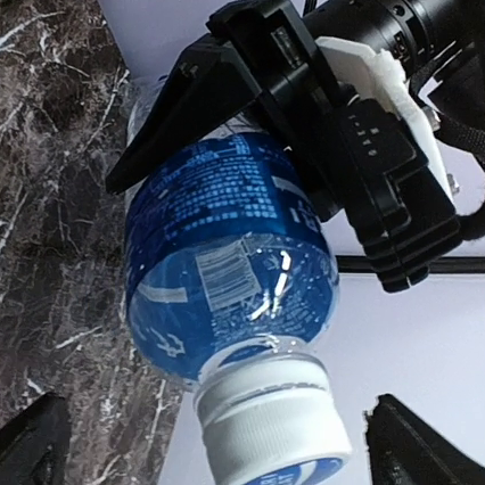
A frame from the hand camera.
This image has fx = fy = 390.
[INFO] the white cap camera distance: 6.3 centimetres
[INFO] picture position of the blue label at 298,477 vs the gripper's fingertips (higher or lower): lower
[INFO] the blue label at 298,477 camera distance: 6.3 centimetres
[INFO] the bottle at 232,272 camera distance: 8.7 centimetres
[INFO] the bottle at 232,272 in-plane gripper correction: 0.3 centimetres to the right, 3.9 centimetres up
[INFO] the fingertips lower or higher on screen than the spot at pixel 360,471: higher
